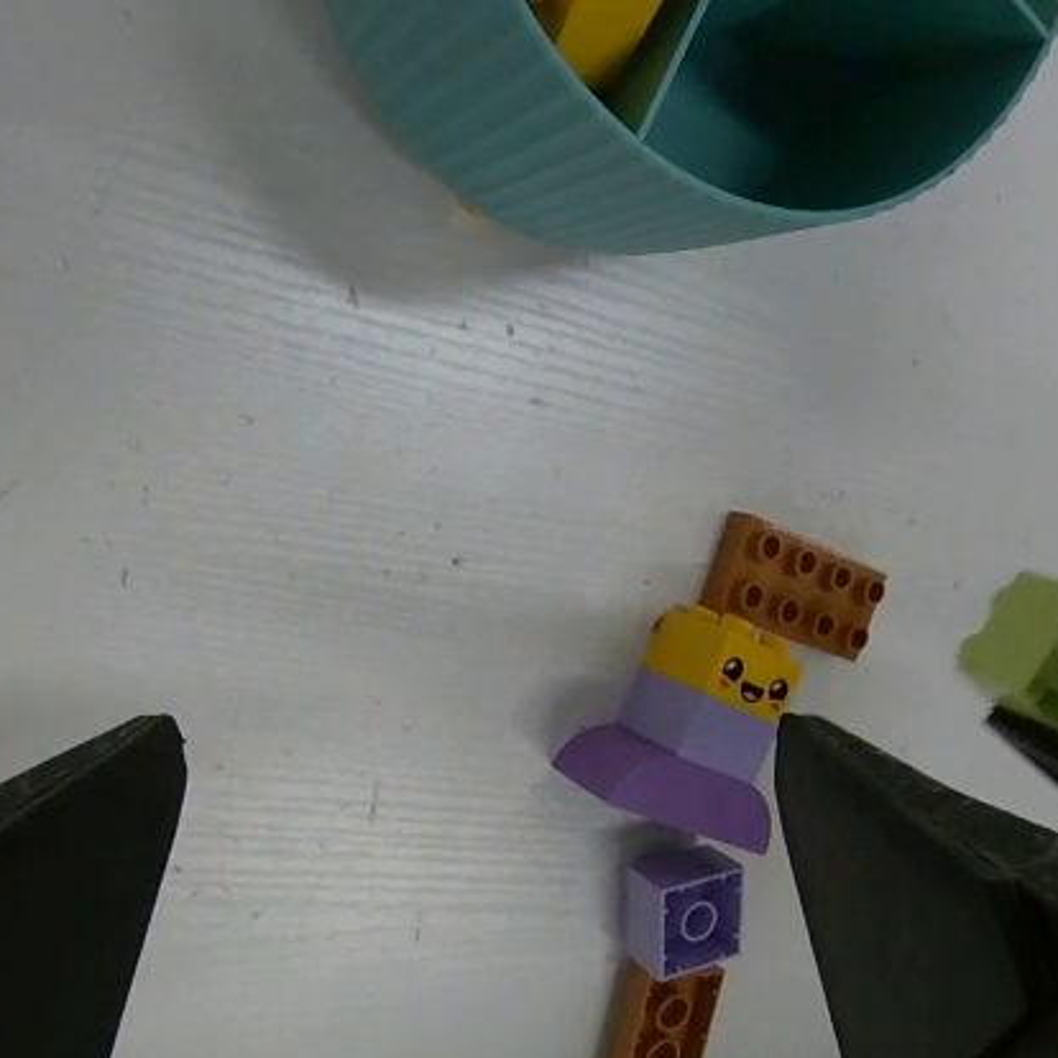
Comparing how far the teal dish located at (762,116) and the pale purple lego located at (683,893) are from the camera, the farther is the pale purple lego.
Measured along its longest side, the yellow lego located at (704,650) is about 4 centimeters.
The 3D distance between the yellow lego located at (704,650) and the pale purple lego located at (683,893) comes to 8 centimeters.
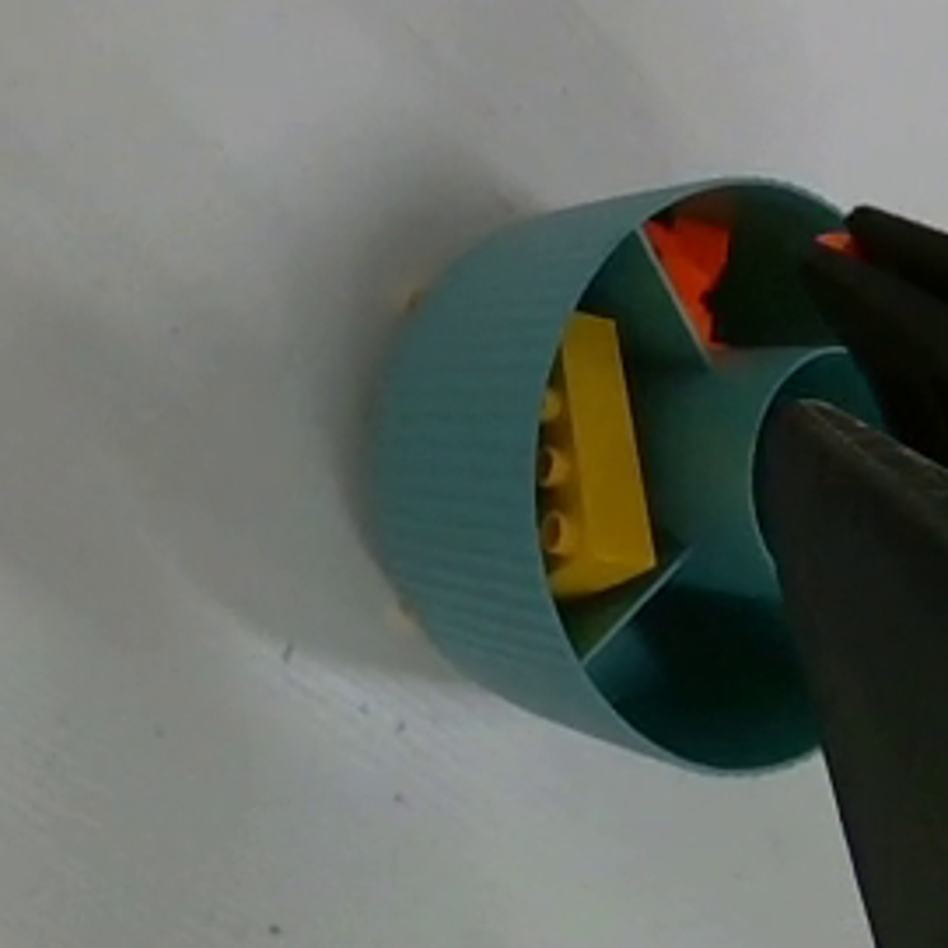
Comparing how far the yellow lego located at (596,543) and the round teal plastic dish located at (666,666) are from the camera, the farther is the round teal plastic dish.
The 3D distance between the round teal plastic dish located at (666,666) and the yellow lego located at (596,543) comes to 12 centimeters.
